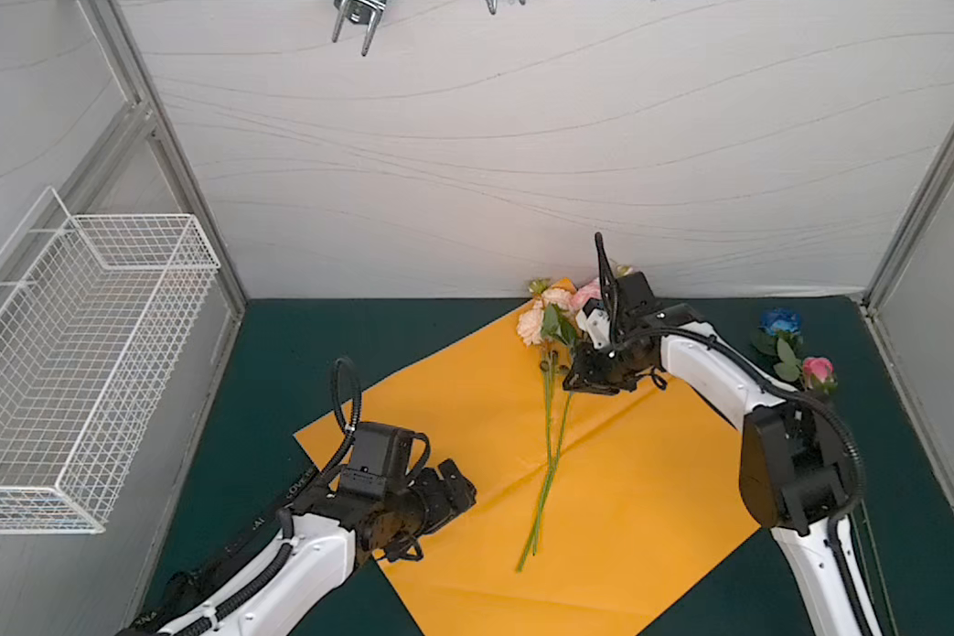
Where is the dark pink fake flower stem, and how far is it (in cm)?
(820, 372), 108.7 cm
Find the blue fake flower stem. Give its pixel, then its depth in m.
(779, 338), 1.147 m
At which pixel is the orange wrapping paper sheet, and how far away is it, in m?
(588, 509), 1.033 m
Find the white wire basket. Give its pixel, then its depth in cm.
(28, 406), 69.6 cm
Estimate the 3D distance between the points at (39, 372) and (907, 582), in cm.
108.8
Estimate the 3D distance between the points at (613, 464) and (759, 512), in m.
0.408
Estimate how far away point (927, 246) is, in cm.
112.7
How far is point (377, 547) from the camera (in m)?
0.654
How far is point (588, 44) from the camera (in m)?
0.908
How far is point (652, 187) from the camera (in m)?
1.101
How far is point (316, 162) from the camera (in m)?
1.040
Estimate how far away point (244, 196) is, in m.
1.087
